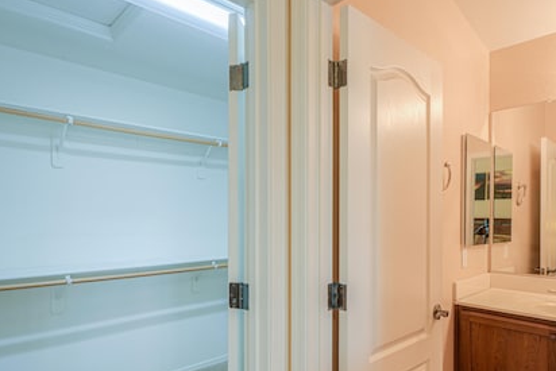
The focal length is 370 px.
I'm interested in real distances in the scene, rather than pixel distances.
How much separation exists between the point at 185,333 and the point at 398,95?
9.04ft

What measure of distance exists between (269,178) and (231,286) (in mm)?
400

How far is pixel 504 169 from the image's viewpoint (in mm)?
2434

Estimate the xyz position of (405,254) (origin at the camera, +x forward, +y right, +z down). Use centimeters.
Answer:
(143, 50, 28)

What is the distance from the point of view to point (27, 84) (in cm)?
250

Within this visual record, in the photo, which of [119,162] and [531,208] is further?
[119,162]

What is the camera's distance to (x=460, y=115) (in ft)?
7.36

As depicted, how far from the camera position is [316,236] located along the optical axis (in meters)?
1.21

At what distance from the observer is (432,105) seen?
1661 millimetres

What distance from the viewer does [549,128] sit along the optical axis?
237 cm

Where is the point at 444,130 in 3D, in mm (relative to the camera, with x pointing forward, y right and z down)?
(2076, 921, -295)

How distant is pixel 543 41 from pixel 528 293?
63.1 inches

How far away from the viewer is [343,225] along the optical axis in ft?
4.01

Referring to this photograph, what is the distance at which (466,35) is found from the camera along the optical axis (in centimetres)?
239

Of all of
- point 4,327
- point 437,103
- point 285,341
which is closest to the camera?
point 285,341

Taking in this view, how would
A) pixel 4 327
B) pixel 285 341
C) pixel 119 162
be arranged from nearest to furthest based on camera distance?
1. pixel 285 341
2. pixel 4 327
3. pixel 119 162

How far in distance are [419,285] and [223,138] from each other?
2354 mm

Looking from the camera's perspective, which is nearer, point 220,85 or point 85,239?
point 85,239

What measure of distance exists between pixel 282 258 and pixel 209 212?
234cm

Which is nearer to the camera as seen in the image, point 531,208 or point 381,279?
point 381,279

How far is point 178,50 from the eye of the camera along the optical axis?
2520 mm

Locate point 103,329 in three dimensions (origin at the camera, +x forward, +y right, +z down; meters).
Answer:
(2.73, -1.35, 1.12)

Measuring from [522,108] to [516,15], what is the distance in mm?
566
